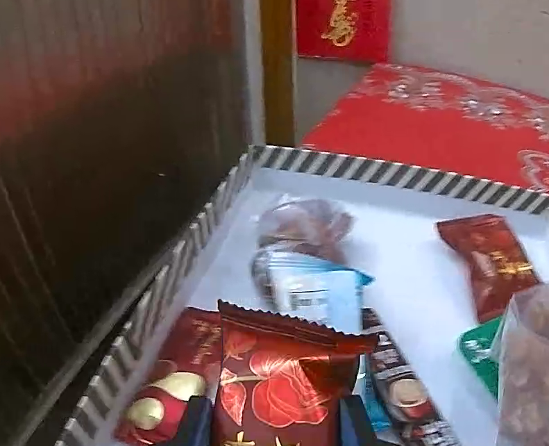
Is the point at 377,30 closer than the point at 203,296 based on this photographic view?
No

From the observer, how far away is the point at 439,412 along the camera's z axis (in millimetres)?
160

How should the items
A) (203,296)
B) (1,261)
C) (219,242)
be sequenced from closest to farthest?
(203,296) < (219,242) < (1,261)

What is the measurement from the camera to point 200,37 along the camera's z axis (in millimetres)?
579

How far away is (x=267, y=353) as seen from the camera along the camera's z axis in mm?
116

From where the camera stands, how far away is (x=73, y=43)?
1.207ft

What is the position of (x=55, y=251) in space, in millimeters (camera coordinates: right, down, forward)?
(-225, 21, 398)

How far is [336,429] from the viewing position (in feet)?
0.333

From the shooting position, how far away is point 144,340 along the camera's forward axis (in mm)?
178

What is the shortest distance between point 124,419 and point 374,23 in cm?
72.5

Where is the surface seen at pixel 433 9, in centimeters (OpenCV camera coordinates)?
(26.9, -38.2, 64.1)

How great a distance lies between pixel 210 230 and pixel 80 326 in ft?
0.972

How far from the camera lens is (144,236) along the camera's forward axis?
1.797 feet

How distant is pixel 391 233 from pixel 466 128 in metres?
0.261

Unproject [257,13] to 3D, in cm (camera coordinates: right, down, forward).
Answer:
(-2.7, -35.8, 66.3)

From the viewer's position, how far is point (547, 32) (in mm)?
576

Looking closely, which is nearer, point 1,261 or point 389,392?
point 389,392

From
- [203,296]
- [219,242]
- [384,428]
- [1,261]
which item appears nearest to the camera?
[384,428]

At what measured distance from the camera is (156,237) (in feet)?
1.882

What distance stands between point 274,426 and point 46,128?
0.369 meters

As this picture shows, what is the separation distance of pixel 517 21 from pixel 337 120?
1.463 feet

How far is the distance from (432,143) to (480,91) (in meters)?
0.279

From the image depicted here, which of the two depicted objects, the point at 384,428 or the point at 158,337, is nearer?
the point at 384,428
